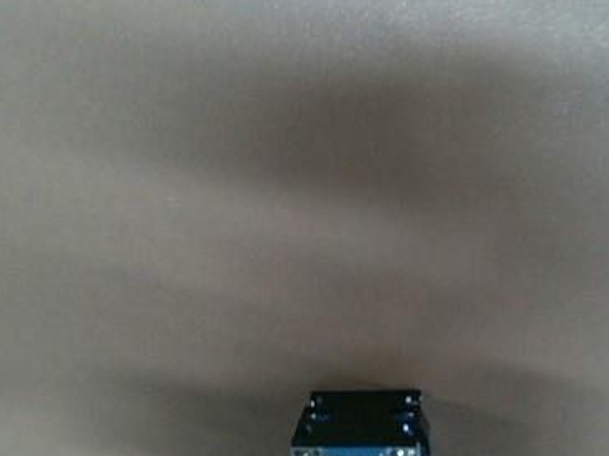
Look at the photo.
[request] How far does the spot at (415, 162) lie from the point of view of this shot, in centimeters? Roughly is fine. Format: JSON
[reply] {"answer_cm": 16}
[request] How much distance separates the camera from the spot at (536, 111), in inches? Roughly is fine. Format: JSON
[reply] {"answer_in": 6}
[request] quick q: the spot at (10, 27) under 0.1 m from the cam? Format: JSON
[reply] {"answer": false}
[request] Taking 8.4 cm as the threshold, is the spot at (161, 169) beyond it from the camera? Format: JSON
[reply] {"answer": true}
